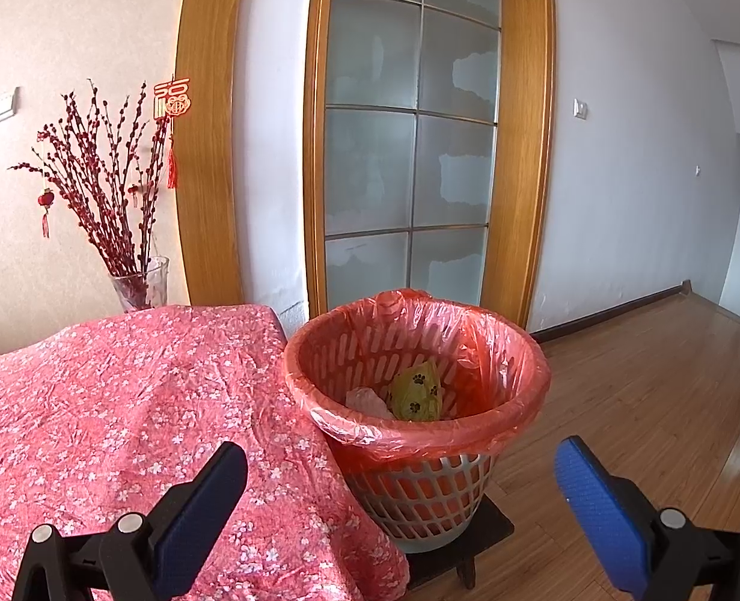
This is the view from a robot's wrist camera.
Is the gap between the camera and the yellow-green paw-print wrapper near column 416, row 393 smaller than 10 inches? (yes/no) no
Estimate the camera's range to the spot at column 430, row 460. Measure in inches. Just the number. 12.1
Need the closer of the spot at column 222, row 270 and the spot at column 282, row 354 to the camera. spot at column 282, row 354
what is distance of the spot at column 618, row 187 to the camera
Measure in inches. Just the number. 65.7
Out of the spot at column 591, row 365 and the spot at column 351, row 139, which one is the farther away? spot at column 591, row 365
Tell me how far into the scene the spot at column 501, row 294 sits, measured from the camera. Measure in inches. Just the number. 67.8
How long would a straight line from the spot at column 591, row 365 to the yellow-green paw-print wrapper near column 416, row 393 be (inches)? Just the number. 61.4
